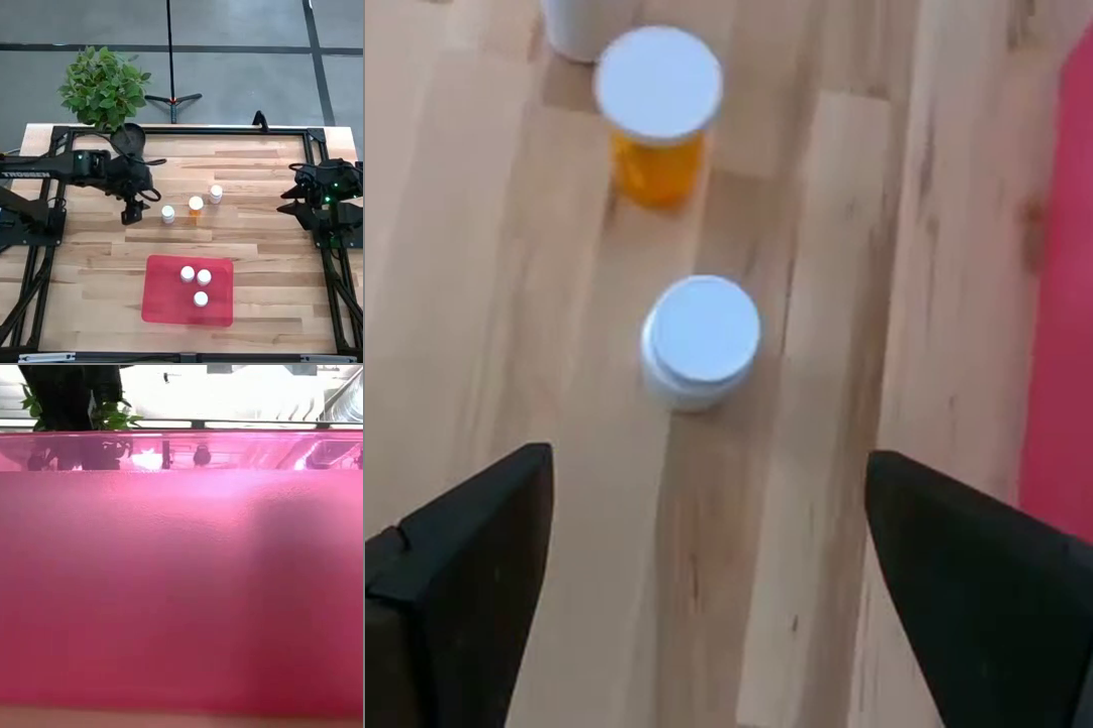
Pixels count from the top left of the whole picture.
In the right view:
Left or right: where is the amber bottle at <658, 134> relative to the jaws?
The amber bottle at <658, 134>? left.
Work out whether, in its camera frame, the gripper shifts up or down to point straight at the amber bottle at <658, 134>.
Go up.
gripper pushed 300 mm where it points... still short of the amber bottle at <658, 134>? Yes or no?
no
